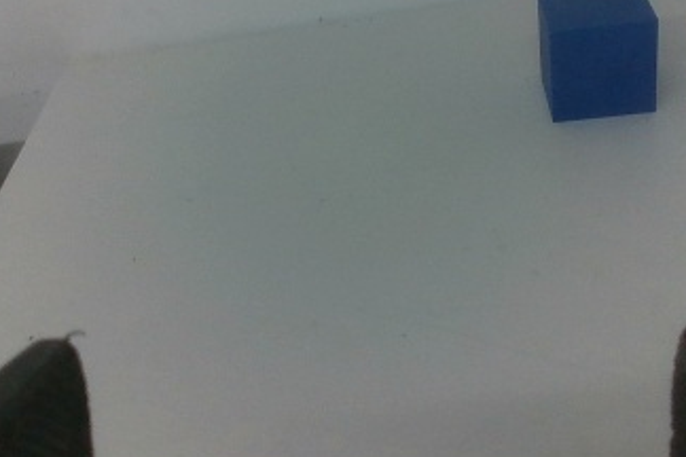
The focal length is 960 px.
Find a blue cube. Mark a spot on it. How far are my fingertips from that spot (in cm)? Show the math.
Where the fingertips would meet: pixel (380, 404), depth: about 11.9 cm
Blue cube: pixel (600, 49), depth: about 44.6 cm
Forward = object depth - fingertip depth = 44.6 - 11.9 = 32.7 cm
Right of the fingertips: about 11.3 cm
Down from the fingertips: about -8.0 cm
Straight-line distance = sqrt(forward^2 + right^2 + down^2) = sqrt(32.7^2 + 11.3^2 + (-8.0)^2) = 35.5 cm
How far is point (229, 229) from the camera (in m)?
0.45
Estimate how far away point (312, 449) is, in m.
0.33
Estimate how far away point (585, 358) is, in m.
0.34
